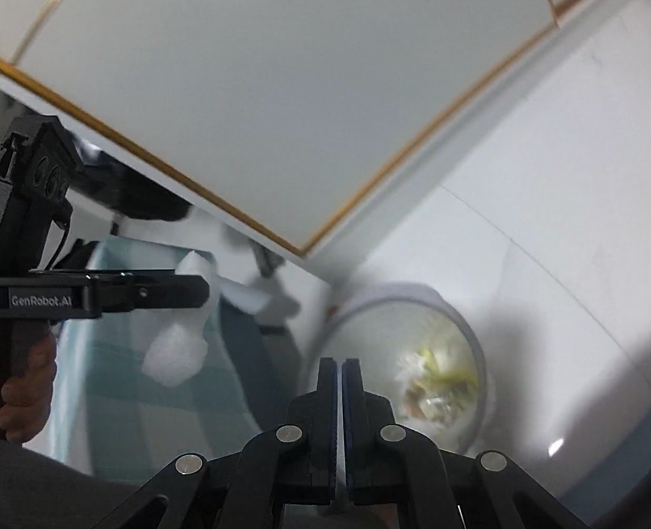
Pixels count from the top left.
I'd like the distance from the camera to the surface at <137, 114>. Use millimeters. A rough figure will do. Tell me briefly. Maybe 324 mm.
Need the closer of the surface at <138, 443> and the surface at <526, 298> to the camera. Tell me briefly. The surface at <138, 443> is the nearer one.
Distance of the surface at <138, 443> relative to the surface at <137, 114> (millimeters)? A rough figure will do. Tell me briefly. About 371 mm apart.
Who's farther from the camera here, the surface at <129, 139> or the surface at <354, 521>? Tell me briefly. The surface at <129, 139> is the more distant one.
